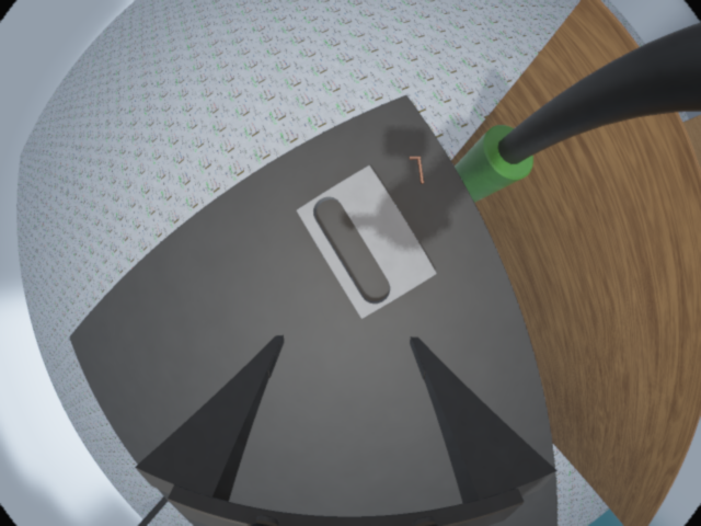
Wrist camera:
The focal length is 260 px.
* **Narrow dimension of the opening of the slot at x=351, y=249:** 4.0 cm
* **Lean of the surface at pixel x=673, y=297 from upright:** 0°
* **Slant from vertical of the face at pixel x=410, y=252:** 90°
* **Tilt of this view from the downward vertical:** 5°
